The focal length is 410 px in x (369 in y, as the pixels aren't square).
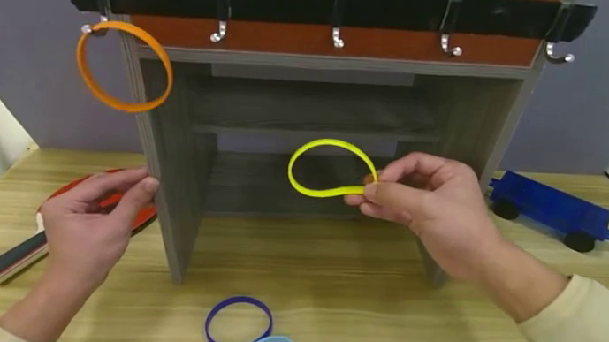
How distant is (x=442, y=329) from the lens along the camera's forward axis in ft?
1.563

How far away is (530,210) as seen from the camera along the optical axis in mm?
616

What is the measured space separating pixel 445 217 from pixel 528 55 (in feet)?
0.501

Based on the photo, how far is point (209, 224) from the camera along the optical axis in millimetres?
581

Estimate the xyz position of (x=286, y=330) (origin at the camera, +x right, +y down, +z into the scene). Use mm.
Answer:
(-18, 186, 460)

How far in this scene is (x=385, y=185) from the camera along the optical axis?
0.325 m

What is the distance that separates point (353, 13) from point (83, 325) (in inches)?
17.22

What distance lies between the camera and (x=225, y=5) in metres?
0.270

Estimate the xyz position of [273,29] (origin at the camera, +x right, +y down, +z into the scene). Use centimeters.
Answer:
(-2.2, -11.2, 28.4)

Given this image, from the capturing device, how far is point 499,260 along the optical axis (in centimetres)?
29.5

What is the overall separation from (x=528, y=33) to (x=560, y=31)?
2.1 cm

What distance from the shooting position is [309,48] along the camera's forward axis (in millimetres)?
293

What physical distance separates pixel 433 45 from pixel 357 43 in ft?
0.191

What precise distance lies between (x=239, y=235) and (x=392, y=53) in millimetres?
363

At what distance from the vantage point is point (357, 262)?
540 mm

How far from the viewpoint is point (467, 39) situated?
293mm

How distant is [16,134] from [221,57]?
1.792ft

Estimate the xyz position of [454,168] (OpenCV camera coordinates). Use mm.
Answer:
(123, -3, 337)
